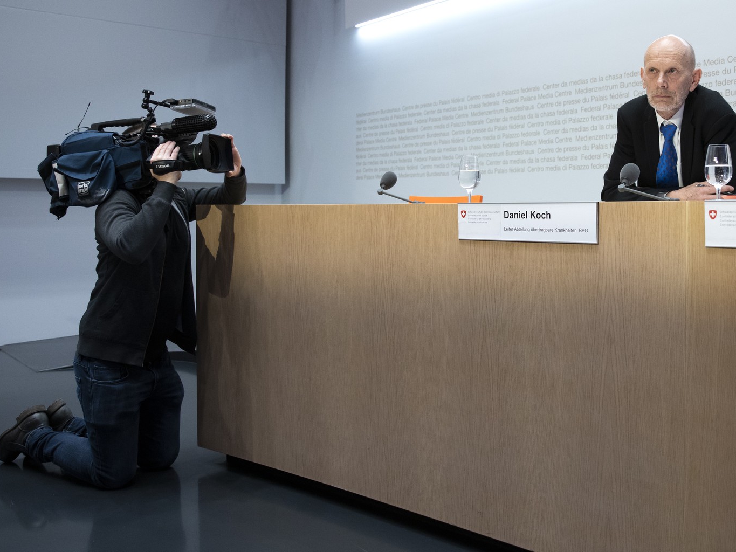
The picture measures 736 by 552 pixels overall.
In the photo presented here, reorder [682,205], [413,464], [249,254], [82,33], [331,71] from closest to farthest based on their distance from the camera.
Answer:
[682,205] → [413,464] → [249,254] → [82,33] → [331,71]

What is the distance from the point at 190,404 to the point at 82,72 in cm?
296

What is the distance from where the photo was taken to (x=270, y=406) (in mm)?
2594

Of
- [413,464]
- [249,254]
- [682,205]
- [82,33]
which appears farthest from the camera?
[82,33]

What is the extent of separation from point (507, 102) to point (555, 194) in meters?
0.78

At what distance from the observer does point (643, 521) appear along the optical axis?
5.62 ft

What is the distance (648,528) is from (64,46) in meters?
5.18

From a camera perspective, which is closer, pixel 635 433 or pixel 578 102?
pixel 635 433

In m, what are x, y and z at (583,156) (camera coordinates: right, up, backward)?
(1.41, 0.78, -4.54)

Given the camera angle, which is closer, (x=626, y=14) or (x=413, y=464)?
(x=413, y=464)

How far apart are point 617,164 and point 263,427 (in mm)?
1845

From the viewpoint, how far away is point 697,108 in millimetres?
2854

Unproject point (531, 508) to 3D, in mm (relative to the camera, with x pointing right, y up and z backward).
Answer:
(452, -641, -1920)

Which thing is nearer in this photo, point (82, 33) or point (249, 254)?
point (249, 254)

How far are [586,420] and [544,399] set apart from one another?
0.12 meters

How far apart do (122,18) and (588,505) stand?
17.1ft

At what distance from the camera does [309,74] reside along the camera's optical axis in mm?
6579

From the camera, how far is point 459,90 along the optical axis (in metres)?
5.28

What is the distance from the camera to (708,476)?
5.29ft

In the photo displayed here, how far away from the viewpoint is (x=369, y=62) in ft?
19.7

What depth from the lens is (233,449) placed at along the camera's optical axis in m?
2.76

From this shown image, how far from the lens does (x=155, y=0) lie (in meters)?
5.72

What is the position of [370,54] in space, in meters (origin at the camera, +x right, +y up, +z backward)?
(0.02, 1.89, -5.98)
